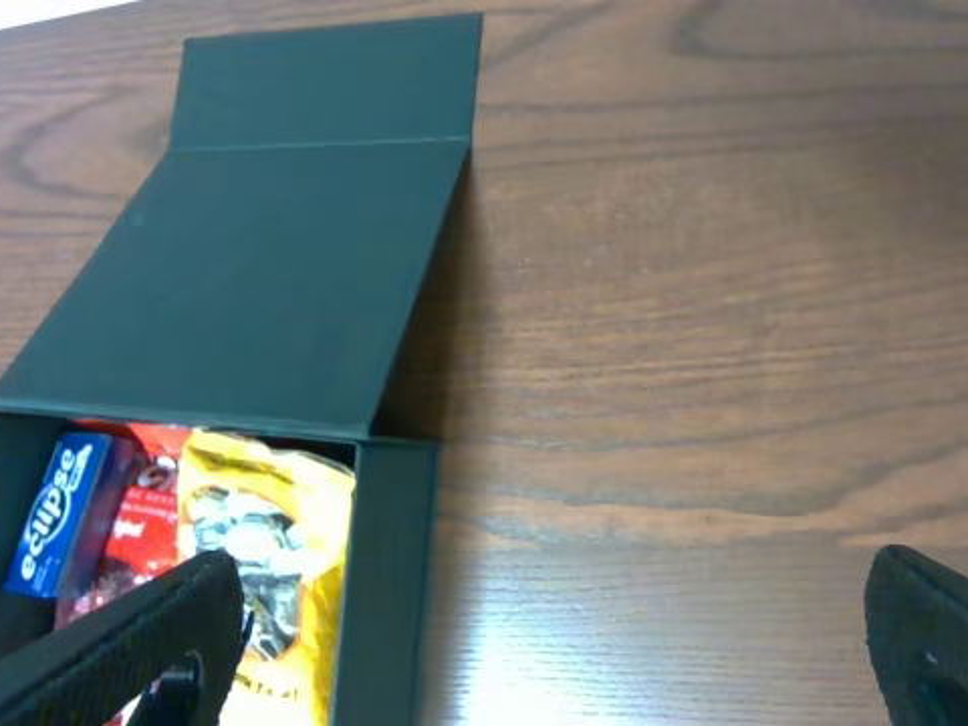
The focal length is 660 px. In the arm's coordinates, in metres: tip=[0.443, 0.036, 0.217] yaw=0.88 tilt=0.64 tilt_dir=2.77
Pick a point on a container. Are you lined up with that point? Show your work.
Container: pixel (398, 585)
Going straight down, the gripper lands at: (653, 514)
Gap right in the picture: about -0.114 m
Gap up in the picture: about -0.033 m
Picture right, in the arm's axes = (cos(yaw), sin(yaw)) = (cos(0.88), sin(0.88)) = (0.637, 0.771)
Picture up, in the arm's axes = (-sin(yaw), cos(yaw)) = (-0.771, 0.637)
Move = gap right * picture right + gap up * picture up = -0.114 * (0.637, 0.771) + (-0.033) * (-0.771, 0.637) = (-0.047, -0.109) m
Target = tip + move = (0.443, 0.036) + (-0.047, -0.109) = (0.396, -0.073) m
Distance to move = sqrt((-0.047)^2 + (-0.109)^2) = 0.119 m
Lined up (within 0.02 m)? 0.119 >= 0.02, so no
